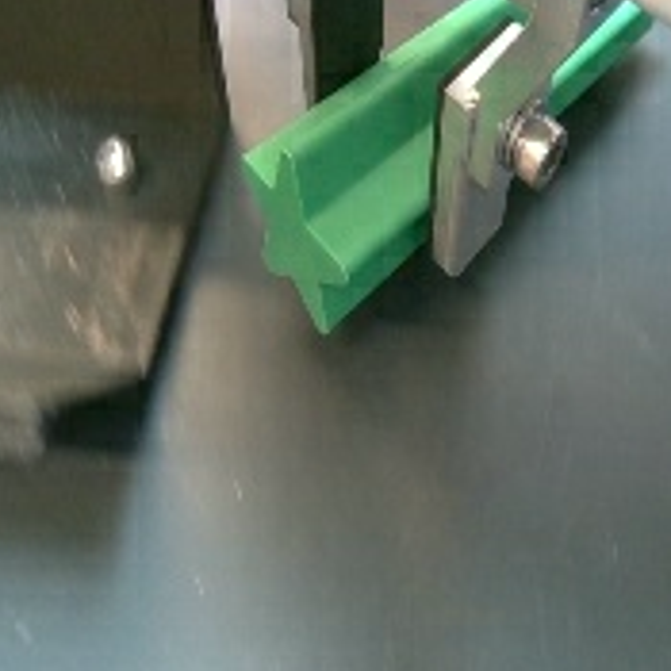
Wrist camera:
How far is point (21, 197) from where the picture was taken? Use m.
0.164 metres
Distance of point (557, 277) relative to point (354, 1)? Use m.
0.075 metres
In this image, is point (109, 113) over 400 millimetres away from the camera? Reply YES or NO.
NO
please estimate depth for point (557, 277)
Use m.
0.155 metres
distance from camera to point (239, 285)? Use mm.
157 millimetres
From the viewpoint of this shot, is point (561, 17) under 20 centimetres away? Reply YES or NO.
YES
